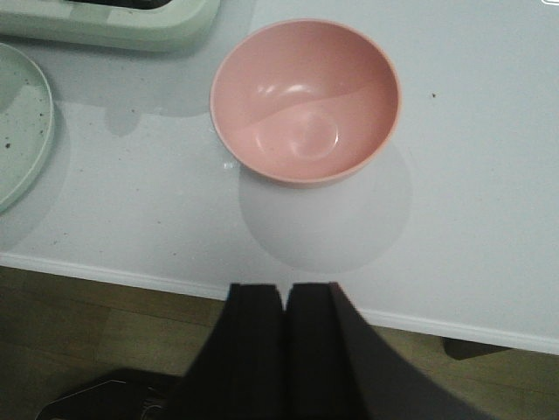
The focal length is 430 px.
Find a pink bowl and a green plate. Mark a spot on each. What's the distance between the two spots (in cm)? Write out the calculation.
Pink bowl: pixel (306, 96), depth ≈ 35.7 cm
Green plate: pixel (26, 96), depth ≈ 37.3 cm
Difference in the image plane ≈ 24.1 cm
Depth difference = 37.3 − 35.7 = 1.6 cm
Total distance = √(difference in the image plane² + depth difference²) = √(24.1² + 1.6²) = 24.2 cm
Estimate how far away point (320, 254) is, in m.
0.317
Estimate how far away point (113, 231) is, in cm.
33.0
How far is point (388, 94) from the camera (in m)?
0.298
